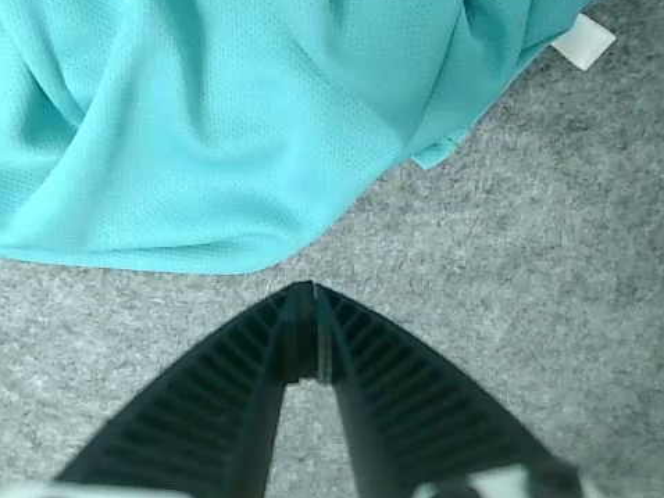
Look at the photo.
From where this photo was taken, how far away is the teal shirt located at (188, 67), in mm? Looks like 163 millimetres.
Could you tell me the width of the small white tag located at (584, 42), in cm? I'd estimate 1.3 centimetres.
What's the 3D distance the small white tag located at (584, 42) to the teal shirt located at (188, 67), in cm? Looks like 10.8 centimetres.
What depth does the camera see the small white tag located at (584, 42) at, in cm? Close to 17.4 centimetres.
